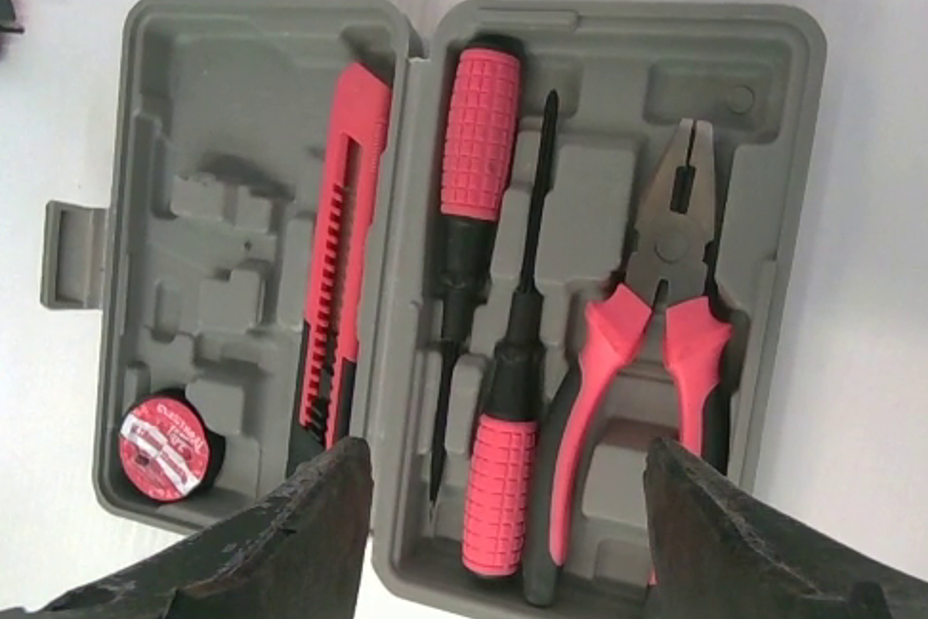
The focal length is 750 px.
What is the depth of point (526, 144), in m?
0.245
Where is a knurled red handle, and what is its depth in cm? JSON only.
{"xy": [495, 511], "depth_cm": 24.6}
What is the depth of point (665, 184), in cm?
22.6
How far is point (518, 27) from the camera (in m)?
0.235
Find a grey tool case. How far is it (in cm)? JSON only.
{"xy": [193, 264], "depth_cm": 29.5}
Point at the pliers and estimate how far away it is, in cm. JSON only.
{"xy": [669, 264], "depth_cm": 22.6}
